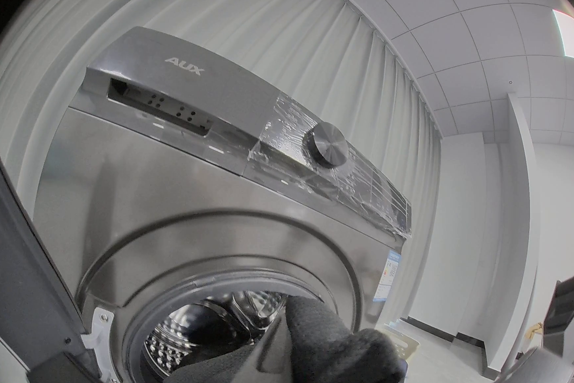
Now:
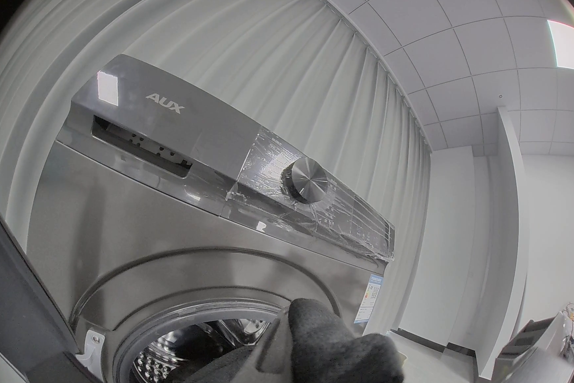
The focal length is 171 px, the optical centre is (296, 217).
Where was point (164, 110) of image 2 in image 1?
[184, 72]
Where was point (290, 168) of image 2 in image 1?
[311, 132]
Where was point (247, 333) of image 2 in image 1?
[261, 317]
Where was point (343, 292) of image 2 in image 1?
[362, 266]
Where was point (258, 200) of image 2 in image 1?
[280, 161]
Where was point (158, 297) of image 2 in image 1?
[174, 266]
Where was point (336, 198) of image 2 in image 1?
[356, 167]
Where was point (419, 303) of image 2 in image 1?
[429, 291]
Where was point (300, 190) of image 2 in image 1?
[322, 153]
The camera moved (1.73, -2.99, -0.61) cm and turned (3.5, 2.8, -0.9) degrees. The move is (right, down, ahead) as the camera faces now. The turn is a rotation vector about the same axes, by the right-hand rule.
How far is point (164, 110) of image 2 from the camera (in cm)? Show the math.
Same point in image 1: (184, 72)
Lens distortion: too large to triangulate
Depth ~ 12.5 cm
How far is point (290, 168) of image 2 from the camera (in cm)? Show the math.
Same point in image 1: (311, 132)
Lens distortion: too large to triangulate
Depth ~ 20.1 cm
